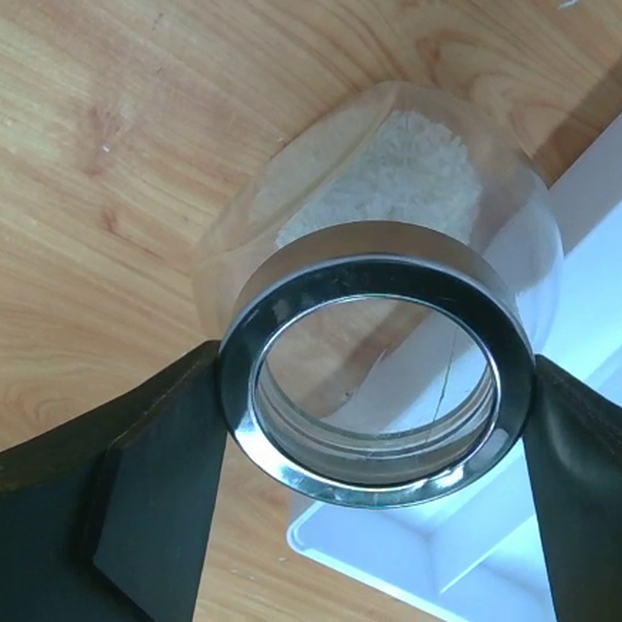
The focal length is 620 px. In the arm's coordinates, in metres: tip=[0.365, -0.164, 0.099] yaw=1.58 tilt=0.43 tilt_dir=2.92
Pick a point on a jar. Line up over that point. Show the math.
Jar: at (381, 253)
Going straight down, the gripper lands at: (354, 234)
Offset right in the picture ≈ -0.001 m
Offset up in the picture ≈ 0.038 m, ignoring height (the point only appears below the landing spot because of the viewpoint)
Picture right, in the arm's axes = (cos(yaw), sin(yaw)) = (cos(1.58), sin(1.58)) = (-0.009, 1.000)
Picture up, in the arm's axes = (-sin(yaw), cos(yaw)) = (-1.000, -0.009)
Move = offset right * picture right + offset up * picture up = -0.001 * (-0.009, 1.000) + 0.038 * (-1.000, -0.009) = (-0.038, -0.001) m
Target = tip + move = (0.365, -0.164) + (-0.038, -0.001) = (0.327, -0.165) m
Length of the move = sqrt((-0.038)^2 + (-0.001)^2) = 0.038 m
Lined up before moving (within 0.02 m)? 0.038 >= 0.02, so no
